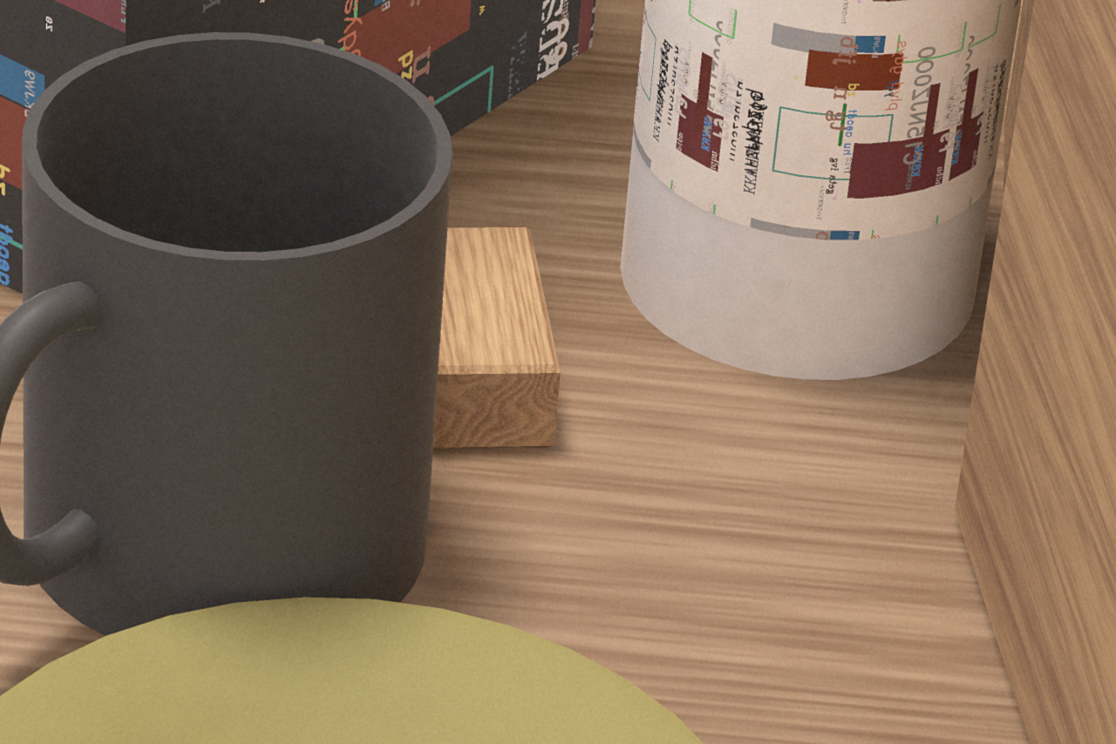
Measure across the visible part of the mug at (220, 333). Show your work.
Actual size: about 12.6 cm
Edges: (202, 608), (240, 33)
Size in the image = sqrt((240 - 202)^2 + (608 - 33)^2) = 576 px
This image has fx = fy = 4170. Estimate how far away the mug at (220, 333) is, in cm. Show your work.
Distance = focal length * actual size / size in the image = 4170 * 12.6 / 576 = 91.2 cm
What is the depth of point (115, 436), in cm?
86.6
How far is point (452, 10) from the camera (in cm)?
104.9
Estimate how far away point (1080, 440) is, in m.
0.84
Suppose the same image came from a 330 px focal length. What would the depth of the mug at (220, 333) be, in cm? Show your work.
Distance = focal length * actual size / size in the image = 330 * 12.6 / 576 = 7.2 cm
